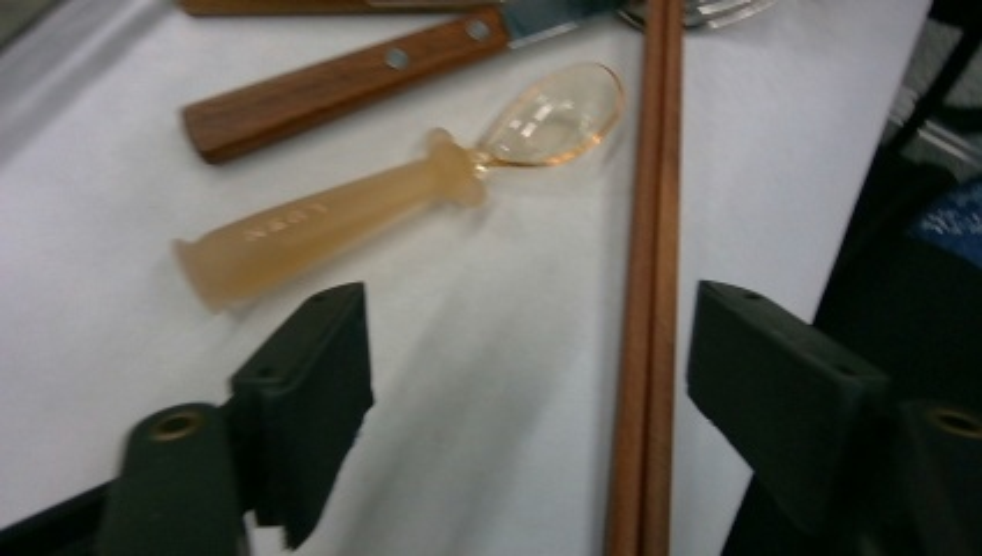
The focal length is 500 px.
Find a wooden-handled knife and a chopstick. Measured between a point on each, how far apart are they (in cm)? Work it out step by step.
Wooden-handled knife: pixel (246, 119), depth ≈ 13.8 cm
Chopstick: pixel (640, 501), depth ≈ 13.1 cm
Difference across the image ≈ 14.8 cm
Depth difference = 13.8 - 13.1 = 0.7 cm
Distance = √(difference across the image² + depth difference²) = √(14.8² + 0.7²) = 14.8 cm
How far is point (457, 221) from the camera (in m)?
0.15
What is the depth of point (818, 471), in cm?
6.9
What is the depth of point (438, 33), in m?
0.15
